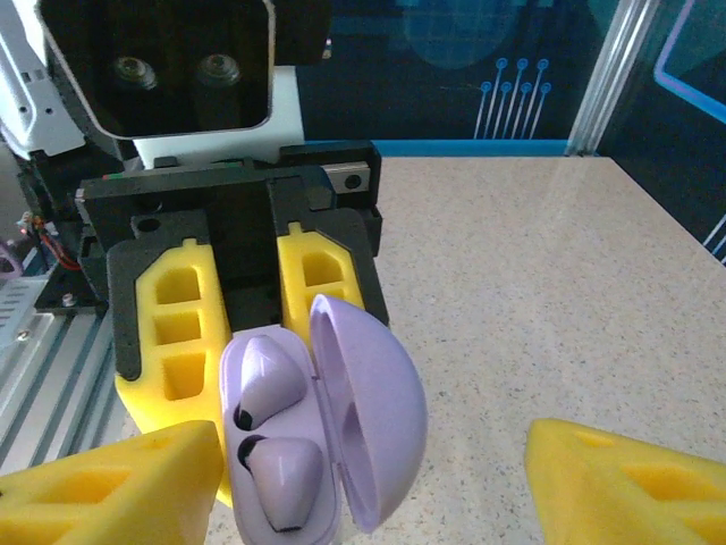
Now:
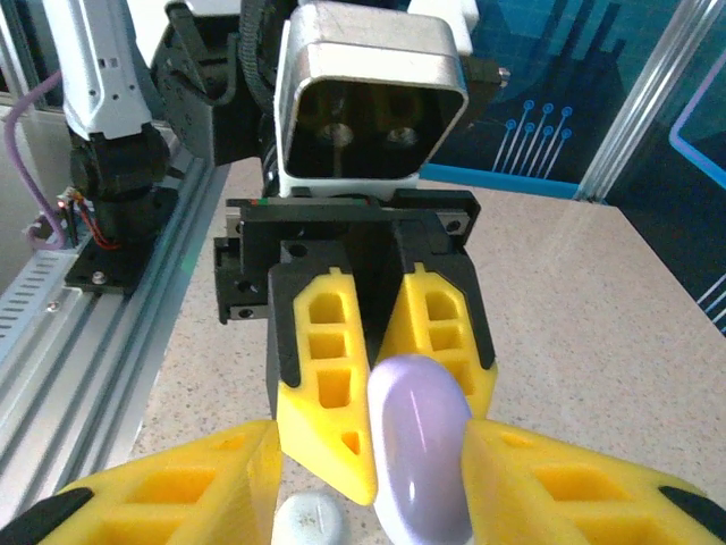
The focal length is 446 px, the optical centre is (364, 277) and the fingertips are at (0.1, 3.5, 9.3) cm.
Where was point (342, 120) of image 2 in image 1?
[130, 53]
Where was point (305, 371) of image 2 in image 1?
[148, 360]
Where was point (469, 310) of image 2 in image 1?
[355, 269]
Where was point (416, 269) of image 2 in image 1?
[291, 230]
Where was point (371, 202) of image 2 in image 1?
[246, 164]
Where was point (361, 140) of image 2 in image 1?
[174, 78]
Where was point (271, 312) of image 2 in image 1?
[110, 297]
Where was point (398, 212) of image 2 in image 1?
[275, 171]
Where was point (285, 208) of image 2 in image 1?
[136, 180]
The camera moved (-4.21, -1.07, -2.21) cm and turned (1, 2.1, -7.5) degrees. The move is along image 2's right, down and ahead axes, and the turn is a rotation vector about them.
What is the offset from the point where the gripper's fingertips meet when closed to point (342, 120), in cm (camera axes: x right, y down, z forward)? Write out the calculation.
Same point in image 1: (130, 53)
Lens distortion: small
With the camera's turn undone = (130, 53) rotated by (-1, -2.1, 7.5) degrees = (142, 29)
Shift in x = 142 - 342 = -200 px
Pixels from centre = 142 - 364 = -222 px
Depth = (focal length × move right - pixels from centre × move ahead) / shift = (446 × (-4.21) - (-222) × (-2.21)) / (-200) = (-1877.66 - 490.62) / (-200) = -2368.28 / (-200) = 11.8 cm
Right of the camera = (x - centre x) × depth / focal length = (342 - 364) × 11.8 / 446 = -0.6 cm
Down from the camera = (y - centre y) × depth / focal length = (120 - 277) × 11.8 / 446 = -4.2 cm
Offset = (right, down, depth) - fingertips = (-0.6, -4.2, 11.8) - (0.1, 3.5, 9.3) = (-0.7, -7.7, 2.5) cm
If I closed now, would that point be between the fingertips? no
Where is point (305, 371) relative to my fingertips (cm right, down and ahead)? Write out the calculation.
Same point in image 1: (148, 360)
Lens distortion: small
With the camera's turn undone = (148, 360) rotated by (-1, -2.1, 7.5) degrees = (117, 339)
Shift in x = 117 - 305 = -188 px
Pixels from centre = 117 - 364 = -247 px
Depth = (focal length × move right - pixels from centre × move ahead) / shift = (446 × (-4.21) - (-247) × (-2.21)) / (-188) = (-1877.66 - 545.87) / (-188) = -2423.53 / (-188) = 12.9 cm
Right of the camera = (x - centre x) × depth / focal length = (305 - 364) × 12.9 / 446 = -1.7 cm
Down from the camera = (y - centre y) × depth / focal length = (371 - 277) × 12.9 / 446 = 2.7 cm
Offset = (right, down, depth) - fingertips = (-1.7, 2.7, 12.9) - (0.1, 3.5, 9.3) = (-1.8, -0.8, 3.6) cm
If I closed now, would that point be between the fingertips? no
